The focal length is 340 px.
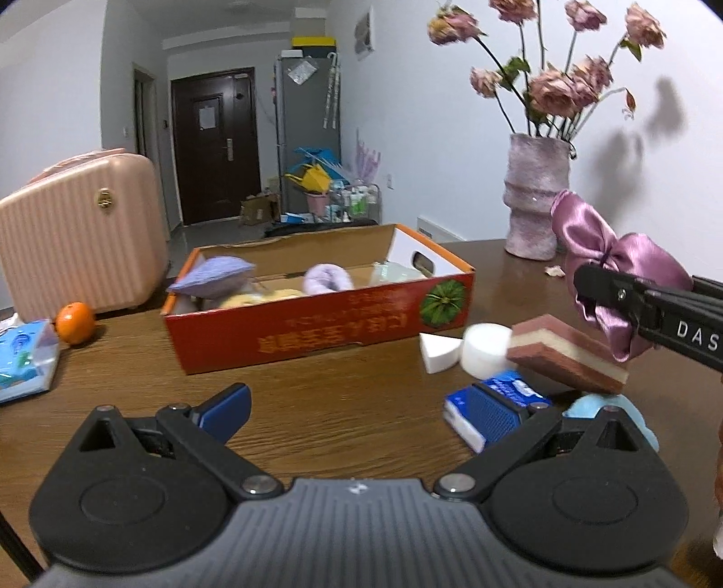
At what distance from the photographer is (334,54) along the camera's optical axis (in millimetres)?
2440

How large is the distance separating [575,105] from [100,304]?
76.2 cm

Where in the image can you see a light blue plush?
(633, 412)

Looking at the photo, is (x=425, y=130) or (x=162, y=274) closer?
(x=162, y=274)

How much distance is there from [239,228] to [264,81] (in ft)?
6.933

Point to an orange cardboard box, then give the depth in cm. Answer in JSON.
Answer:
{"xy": [316, 330], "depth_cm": 33.5}

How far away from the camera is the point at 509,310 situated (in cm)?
42.9

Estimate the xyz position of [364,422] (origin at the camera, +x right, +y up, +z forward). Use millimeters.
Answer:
(4, -98, 266)

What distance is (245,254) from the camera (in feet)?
1.653

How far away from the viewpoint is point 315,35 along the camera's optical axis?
9.087 feet

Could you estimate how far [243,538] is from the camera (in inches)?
1.67

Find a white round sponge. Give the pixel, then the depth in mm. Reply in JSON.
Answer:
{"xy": [486, 351], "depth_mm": 296}

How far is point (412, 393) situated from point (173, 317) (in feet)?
0.762

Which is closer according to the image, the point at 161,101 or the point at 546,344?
the point at 546,344

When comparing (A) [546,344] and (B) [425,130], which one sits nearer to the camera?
(A) [546,344]

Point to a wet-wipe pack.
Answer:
[27,362]

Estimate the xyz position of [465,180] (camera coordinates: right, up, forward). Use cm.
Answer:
(39.6, 45.9, 117.0)

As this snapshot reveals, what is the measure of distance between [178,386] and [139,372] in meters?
0.066

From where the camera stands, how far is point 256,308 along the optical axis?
0.998ft

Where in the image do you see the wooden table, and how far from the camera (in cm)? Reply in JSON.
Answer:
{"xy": [316, 398], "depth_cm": 29.2}

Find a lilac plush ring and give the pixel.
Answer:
[328, 278]

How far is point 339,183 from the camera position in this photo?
231.3 cm

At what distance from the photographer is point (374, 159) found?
6.840 ft
